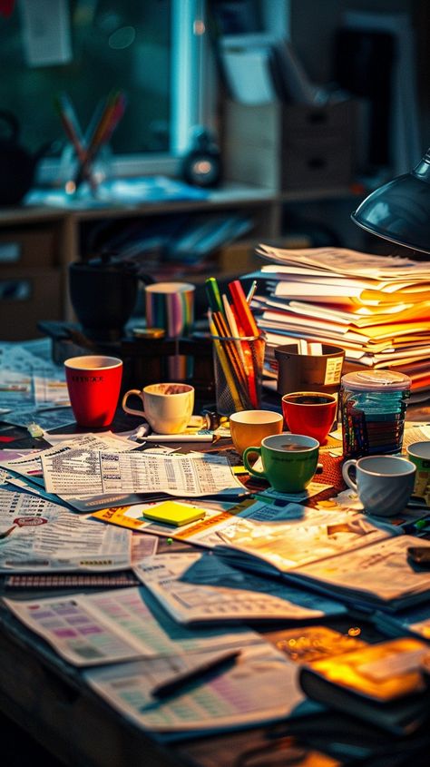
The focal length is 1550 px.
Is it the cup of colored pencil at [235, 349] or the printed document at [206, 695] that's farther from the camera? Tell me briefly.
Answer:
The cup of colored pencil, I'd say.
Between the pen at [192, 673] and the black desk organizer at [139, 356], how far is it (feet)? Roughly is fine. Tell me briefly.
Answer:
About 3 feet.
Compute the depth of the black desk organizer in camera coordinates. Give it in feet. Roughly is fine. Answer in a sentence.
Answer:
It's roughly 8 feet from the lens.
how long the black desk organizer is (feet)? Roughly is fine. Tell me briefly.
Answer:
1 foot end to end.
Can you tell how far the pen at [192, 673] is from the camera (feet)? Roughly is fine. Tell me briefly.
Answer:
Maybe 5 feet.
